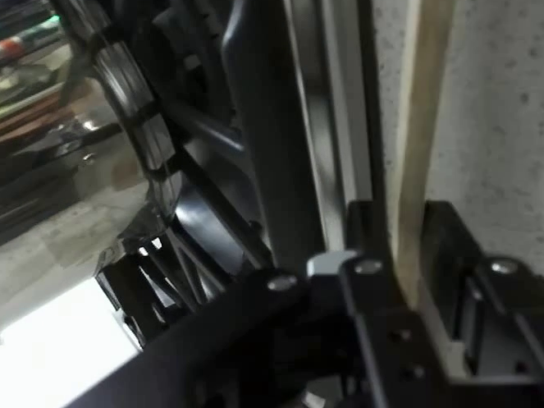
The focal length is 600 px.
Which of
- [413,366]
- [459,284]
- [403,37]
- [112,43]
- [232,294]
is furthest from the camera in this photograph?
[112,43]

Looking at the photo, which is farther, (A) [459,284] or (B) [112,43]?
(B) [112,43]

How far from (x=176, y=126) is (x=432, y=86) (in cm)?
16.0

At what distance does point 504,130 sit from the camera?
0.16 metres

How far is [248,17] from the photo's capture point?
0.556ft

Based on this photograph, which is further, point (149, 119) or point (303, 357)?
point (149, 119)

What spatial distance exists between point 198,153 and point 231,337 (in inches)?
7.35

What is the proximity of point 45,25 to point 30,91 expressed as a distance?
0.03 m

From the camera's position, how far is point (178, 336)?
106 mm

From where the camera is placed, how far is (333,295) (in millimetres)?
123

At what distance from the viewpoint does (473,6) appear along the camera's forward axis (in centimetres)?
14.8

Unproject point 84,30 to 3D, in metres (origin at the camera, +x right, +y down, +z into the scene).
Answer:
(-0.079, -0.073, 0.252)

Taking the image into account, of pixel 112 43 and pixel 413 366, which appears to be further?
pixel 112 43

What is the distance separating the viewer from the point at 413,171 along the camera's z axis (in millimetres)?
155

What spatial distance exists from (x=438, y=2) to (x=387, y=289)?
0.206 ft

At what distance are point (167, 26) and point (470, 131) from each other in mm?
188

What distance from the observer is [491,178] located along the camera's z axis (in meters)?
0.18

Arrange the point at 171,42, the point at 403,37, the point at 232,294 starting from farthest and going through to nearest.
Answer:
the point at 171,42, the point at 403,37, the point at 232,294

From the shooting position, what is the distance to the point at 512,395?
0.308 ft

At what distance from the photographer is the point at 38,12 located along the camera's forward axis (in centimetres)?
24.8

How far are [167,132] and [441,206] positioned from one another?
0.15 m

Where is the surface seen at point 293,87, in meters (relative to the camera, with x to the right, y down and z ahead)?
(0.007, -0.036, 0.185)

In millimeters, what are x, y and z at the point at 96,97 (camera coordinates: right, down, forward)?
(-74, -45, 252)
